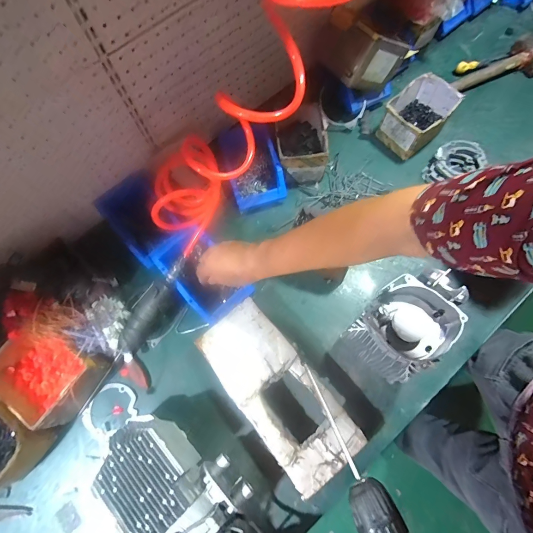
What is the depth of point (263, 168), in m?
0.703
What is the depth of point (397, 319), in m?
0.464
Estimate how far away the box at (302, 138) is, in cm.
76.0
